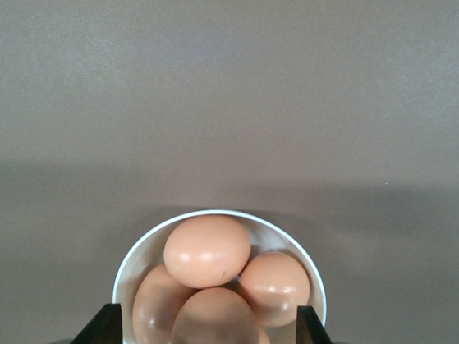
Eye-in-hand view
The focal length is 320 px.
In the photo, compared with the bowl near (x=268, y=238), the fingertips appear lower.
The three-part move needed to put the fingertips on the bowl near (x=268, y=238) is 3 centimeters right, 3 centimeters up and 3 centimeters forward.
